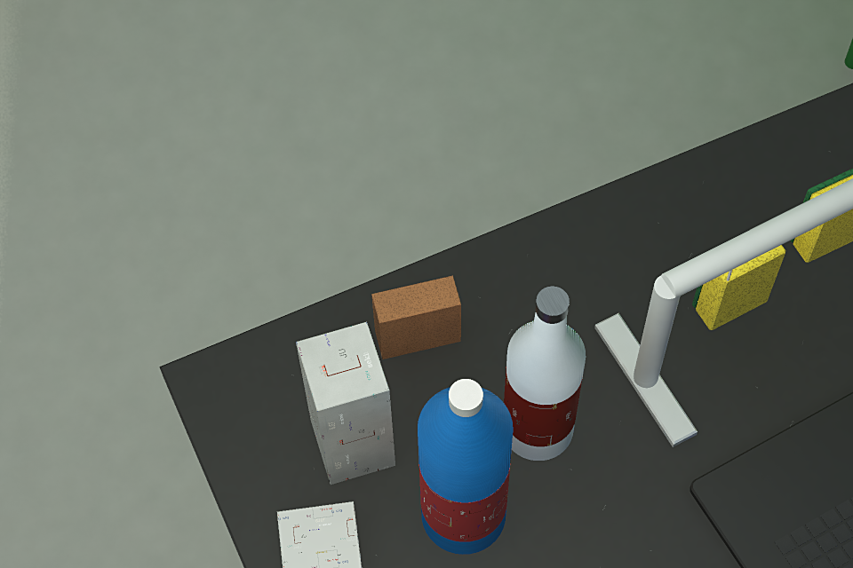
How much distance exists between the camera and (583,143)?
2.746m

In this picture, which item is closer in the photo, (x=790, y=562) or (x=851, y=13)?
(x=790, y=562)

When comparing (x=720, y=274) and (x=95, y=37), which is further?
(x=95, y=37)

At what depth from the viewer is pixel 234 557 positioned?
2435mm

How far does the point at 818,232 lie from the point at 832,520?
0.297 metres

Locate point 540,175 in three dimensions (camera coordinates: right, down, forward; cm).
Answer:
(18.2, -17.4, 271.9)

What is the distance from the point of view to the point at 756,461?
1.781 metres

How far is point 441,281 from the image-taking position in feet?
5.881

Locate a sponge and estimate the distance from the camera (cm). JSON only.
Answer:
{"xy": [738, 290], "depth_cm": 174.4}

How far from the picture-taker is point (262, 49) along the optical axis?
2.838m

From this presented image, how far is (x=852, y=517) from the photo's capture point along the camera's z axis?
5.745 feet

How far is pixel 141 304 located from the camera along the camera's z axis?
2.623m

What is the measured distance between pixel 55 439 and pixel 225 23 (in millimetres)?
781

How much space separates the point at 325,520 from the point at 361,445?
3.52 inches

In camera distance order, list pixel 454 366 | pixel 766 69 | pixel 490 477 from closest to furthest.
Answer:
pixel 490 477 < pixel 454 366 < pixel 766 69

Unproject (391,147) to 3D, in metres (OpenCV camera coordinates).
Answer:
(-0.057, -0.220, 2.747)

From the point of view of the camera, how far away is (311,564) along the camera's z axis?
172.0cm

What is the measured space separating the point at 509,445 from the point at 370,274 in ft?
3.641

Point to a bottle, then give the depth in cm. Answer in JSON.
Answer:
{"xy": [544, 379], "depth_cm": 162.3}
